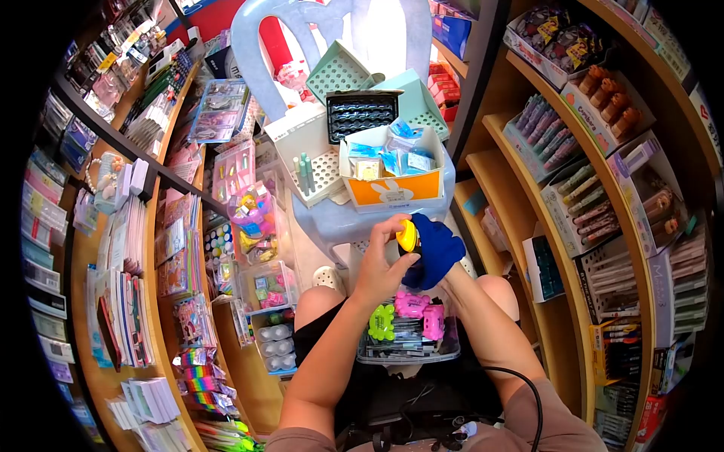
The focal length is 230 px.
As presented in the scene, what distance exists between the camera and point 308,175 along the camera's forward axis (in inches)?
16.37

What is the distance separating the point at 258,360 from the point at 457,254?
0.872m

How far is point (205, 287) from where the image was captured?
53.4 centimetres

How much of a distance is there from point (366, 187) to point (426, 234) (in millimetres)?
127

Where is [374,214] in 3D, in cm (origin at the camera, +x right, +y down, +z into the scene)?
(-0.2, -2.4, 46.8)

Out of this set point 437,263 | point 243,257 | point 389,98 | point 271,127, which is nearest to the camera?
point 437,263

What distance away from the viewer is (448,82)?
0.650m

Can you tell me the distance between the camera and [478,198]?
2.707 ft

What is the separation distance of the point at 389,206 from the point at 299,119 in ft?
0.835

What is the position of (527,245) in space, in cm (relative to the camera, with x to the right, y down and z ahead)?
(39.8, 5.0, 51.5)

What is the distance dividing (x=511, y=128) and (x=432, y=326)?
0.459 m

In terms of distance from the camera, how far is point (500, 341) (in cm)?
27.2

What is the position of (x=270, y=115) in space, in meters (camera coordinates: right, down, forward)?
(-0.248, -0.263, 0.462)

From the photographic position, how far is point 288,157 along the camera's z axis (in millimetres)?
435

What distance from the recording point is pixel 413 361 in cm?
36.0

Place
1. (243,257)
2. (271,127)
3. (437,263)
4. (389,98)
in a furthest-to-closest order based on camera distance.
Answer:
(243,257)
(389,98)
(271,127)
(437,263)

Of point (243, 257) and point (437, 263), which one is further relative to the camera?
point (243, 257)

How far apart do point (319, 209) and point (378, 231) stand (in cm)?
21.8

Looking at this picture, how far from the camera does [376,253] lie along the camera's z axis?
1.023ft

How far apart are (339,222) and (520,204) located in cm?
53.7

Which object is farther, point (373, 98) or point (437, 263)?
point (373, 98)

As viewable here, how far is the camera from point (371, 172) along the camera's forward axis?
407mm
